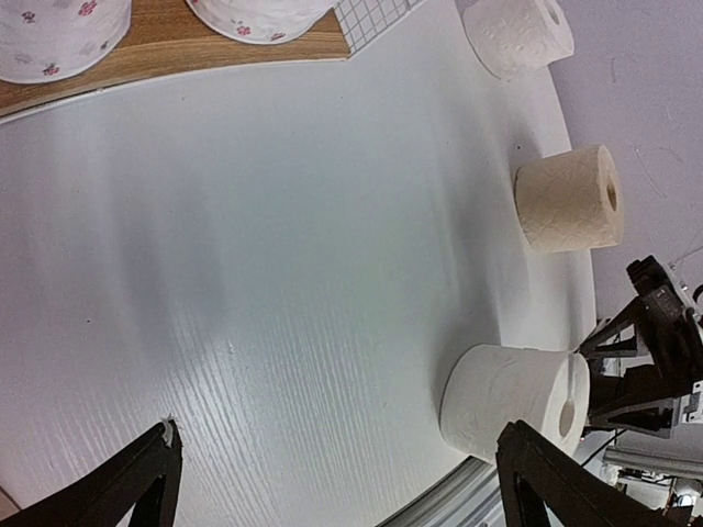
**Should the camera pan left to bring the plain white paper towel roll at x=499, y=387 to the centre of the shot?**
No

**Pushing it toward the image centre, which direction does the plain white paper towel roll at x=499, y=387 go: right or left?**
Left

